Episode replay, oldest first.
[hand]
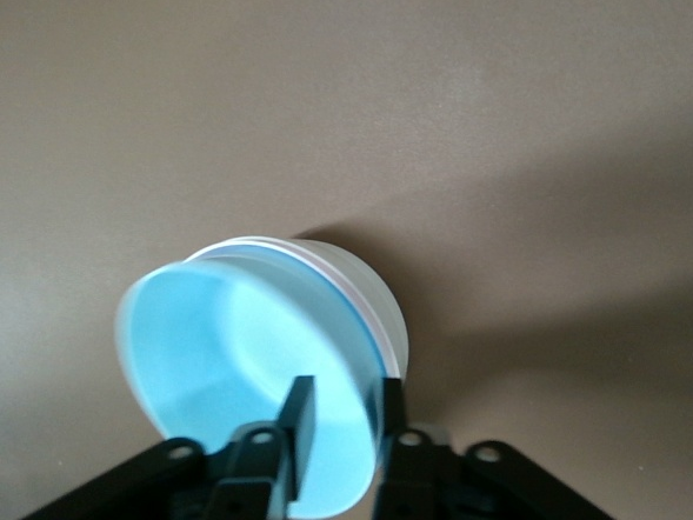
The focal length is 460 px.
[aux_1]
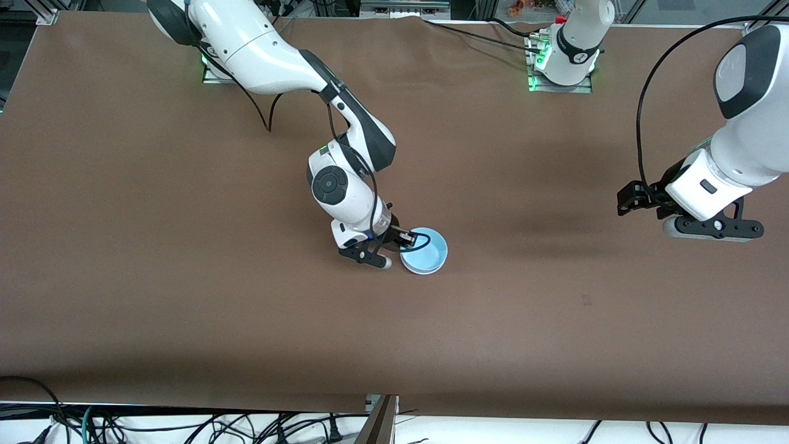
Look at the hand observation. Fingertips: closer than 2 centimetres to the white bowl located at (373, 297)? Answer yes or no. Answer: no
